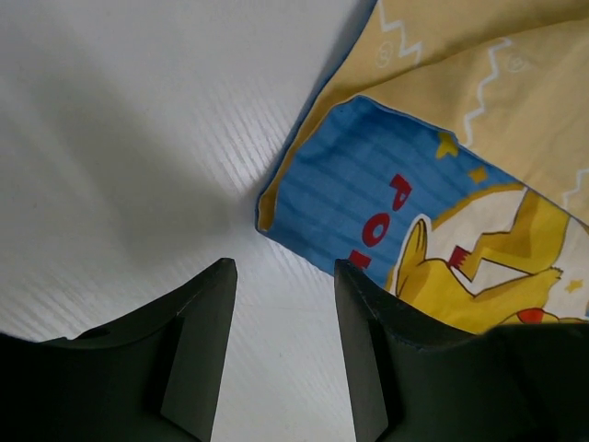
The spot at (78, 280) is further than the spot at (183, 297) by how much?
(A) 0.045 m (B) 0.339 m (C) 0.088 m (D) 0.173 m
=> (A)
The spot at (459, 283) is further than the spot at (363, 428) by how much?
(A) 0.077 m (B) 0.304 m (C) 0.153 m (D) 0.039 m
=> (C)
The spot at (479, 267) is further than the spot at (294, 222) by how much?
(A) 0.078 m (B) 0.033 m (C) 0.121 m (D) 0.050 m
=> (A)
